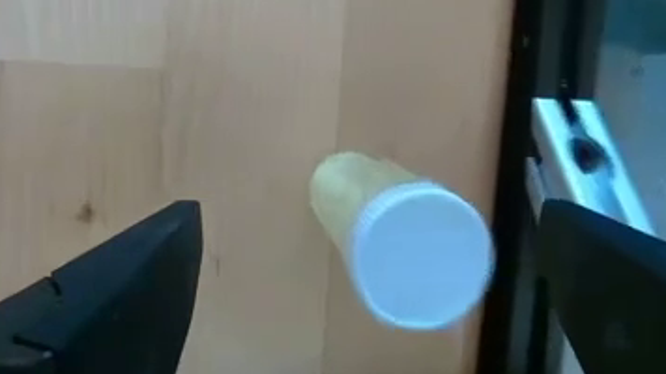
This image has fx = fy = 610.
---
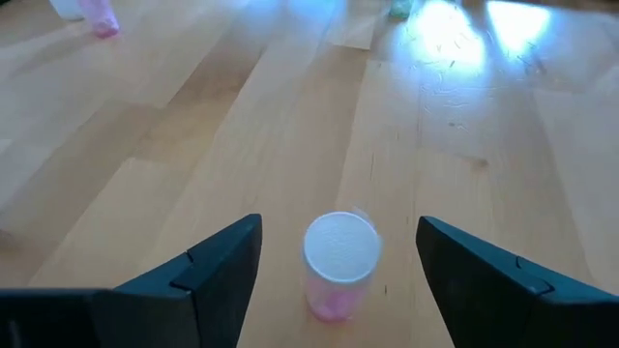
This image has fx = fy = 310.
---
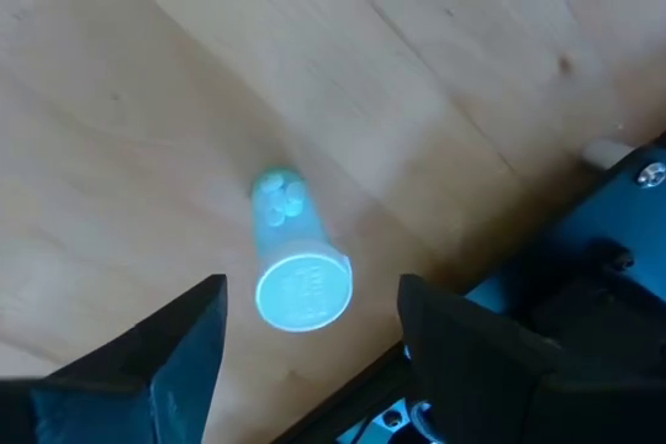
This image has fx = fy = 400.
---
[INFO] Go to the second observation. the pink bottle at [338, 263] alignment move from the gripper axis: 0.2 centimeters left and 0.6 centimeters down
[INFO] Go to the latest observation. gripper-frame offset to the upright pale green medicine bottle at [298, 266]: 0.7 centimeters left, 0.5 centimeters up and 0.1 centimeters forward
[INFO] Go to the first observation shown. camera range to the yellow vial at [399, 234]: 11.0 centimeters
